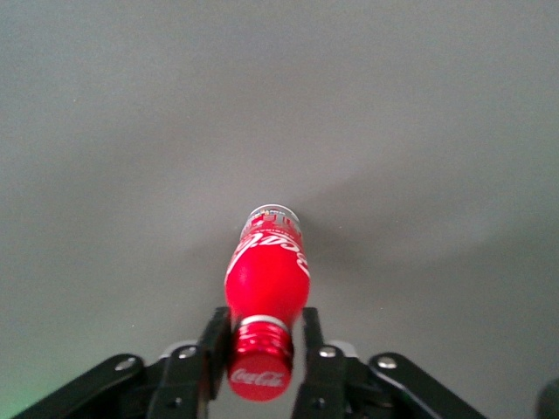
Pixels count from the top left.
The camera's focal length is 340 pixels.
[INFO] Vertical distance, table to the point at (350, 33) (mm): 0
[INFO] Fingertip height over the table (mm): 162
